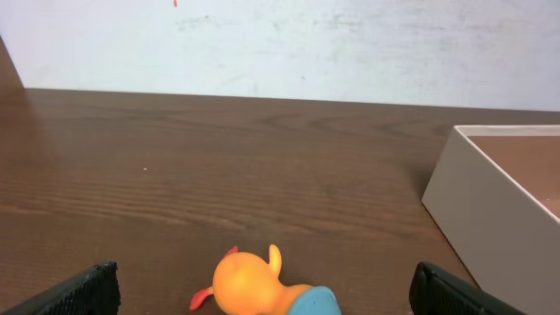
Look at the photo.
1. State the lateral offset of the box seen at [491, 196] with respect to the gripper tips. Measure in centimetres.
right 19.3 cm
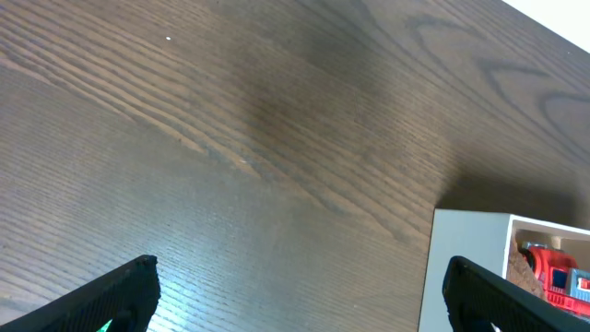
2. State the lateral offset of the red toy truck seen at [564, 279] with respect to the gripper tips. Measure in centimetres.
right 27.0 cm
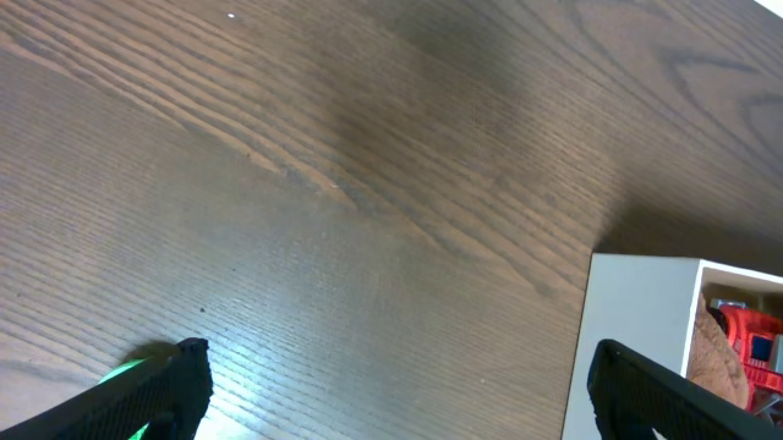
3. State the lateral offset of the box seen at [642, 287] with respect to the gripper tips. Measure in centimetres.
right 17.5 cm
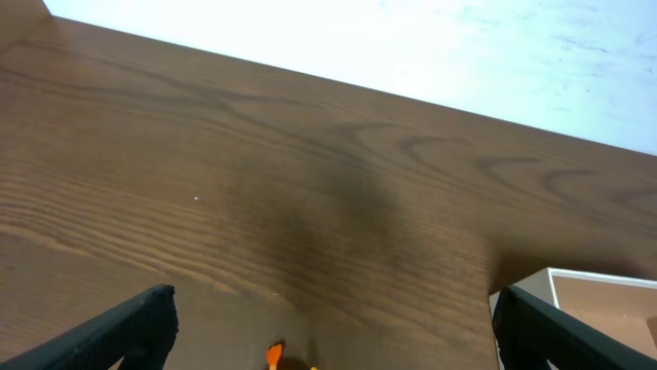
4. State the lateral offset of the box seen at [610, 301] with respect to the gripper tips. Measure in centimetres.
right 28.2 cm
